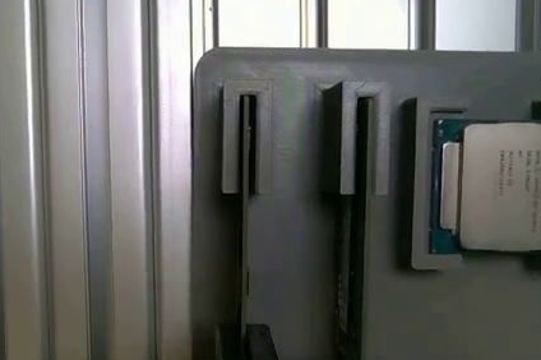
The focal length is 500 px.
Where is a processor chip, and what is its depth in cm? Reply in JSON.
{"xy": [505, 185], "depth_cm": 16.5}
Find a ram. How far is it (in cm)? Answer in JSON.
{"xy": [245, 215], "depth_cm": 16.3}
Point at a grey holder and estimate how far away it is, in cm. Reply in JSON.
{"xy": [484, 332], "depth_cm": 18.2}
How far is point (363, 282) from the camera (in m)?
0.160
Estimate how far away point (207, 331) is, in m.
0.184
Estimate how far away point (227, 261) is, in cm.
18.2
